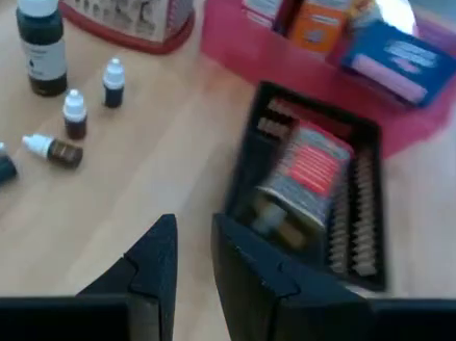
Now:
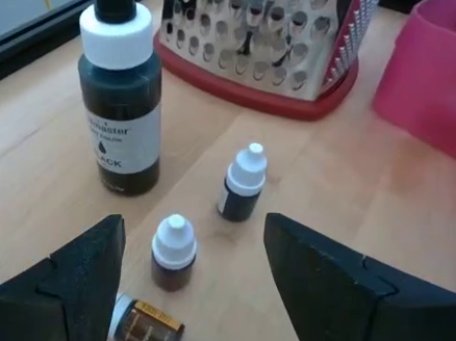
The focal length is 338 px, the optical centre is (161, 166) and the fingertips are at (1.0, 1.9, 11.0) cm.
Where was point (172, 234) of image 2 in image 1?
[71, 100]
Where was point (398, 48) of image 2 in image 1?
[205, 12]
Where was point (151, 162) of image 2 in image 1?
[61, 74]
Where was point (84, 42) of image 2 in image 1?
[19, 1]
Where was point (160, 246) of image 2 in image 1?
[67, 108]
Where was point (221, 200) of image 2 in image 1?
[103, 96]
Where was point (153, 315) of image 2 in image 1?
[65, 144]
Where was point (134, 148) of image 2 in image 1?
[50, 63]
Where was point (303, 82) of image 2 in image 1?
[154, 30]
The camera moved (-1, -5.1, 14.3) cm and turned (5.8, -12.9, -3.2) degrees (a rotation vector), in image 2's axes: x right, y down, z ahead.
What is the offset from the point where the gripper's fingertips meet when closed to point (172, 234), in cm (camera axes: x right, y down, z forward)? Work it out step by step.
In image 1: (71, 100)
Lens distortion: small
With the camera's turn undone = (71, 100) rotated by (-5.8, 12.9, 3.2) degrees = (153, 134)
Parallax in y = 134 - 234 = -100 px
Pixels from centre = 134 - 166 = -32 px
Depth = (focal length · move down - pixels from centre · move ahead) / parallax = (338 · (-5.1) - (-32) · 14.3) / (-100) = (-1723.8 - (-457.6)) / (-100) = -1266.2 / (-100) = 12.7 cm
Right of the camera = (x - centre x) · depth / focal length = (172 - 161) · 12.7 / 338 = 0.4 cm
Down from the camera = (y - centre y) · depth / focal length = (234 - 166) · 12.7 / 338 = 2.6 cm
Offset = (right, down, depth) - fingertips = (0.4, 2.6, 12.7) - (1.0, 1.9, 11.0) = (-0.6, 0.7, 1.7) cm
Between the fingers? maybe
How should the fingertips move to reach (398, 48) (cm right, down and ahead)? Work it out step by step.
In image 1: (205, 12)
Lens distortion: small
With the camera's turn undone = (205, 12) rotated by (-5.8, 12.9, 3.2) degrees = (291, 49)
Parallax in x = 291 - 398 = -107 px
Pixels from centre = 291 - 161 = 130 px
Depth = (focal length · move right - pixels from centre · move ahead) / parallax = (338 · (-1) - 130 · 14.3) / (-107) = (-338 - 1859) / (-107) = -2197 / (-107) = 20.5 cm
Right of the camera ≈ 14.6 cm
Down from the camera ≈ -7.3 cm
Offset = (right, down, depth) - fingertips = (14.6, -7.3, 20.5) - (1.0, 1.9, 11.0) = (13.6, -9.2, 9.5) cm
Between the fingers? no
